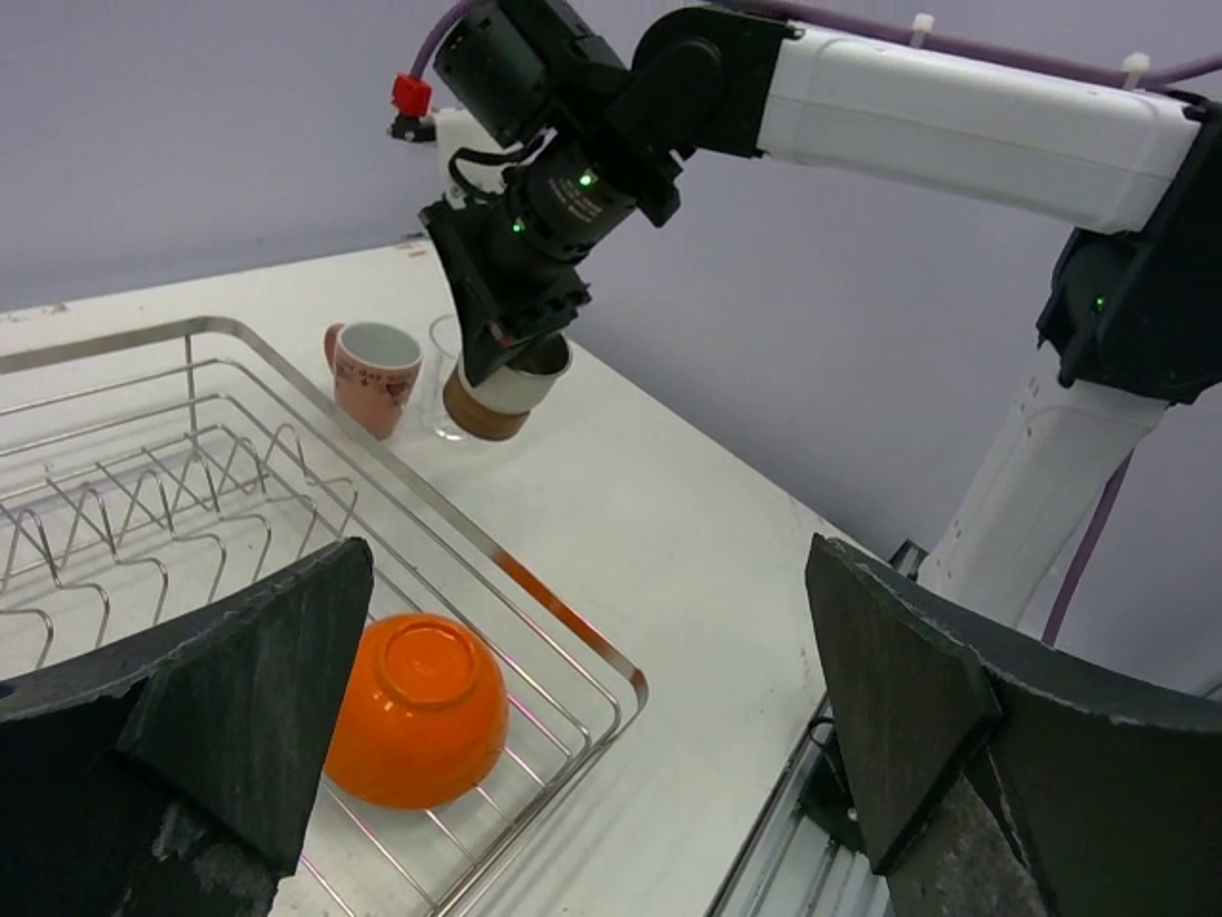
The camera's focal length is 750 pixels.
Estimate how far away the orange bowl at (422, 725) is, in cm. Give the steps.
True size: about 10.1 cm
Edge pixels: (398, 807), (453, 622)
Apparent size = sqrt((453 - 398)^2 + (807 - 622)^2) = 193 px
Distance = focal length * true size / apparent size = 750 * 10.1 / 193 = 39.2 cm
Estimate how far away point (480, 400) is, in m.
0.531
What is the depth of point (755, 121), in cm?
33.5
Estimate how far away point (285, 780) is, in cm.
11.0
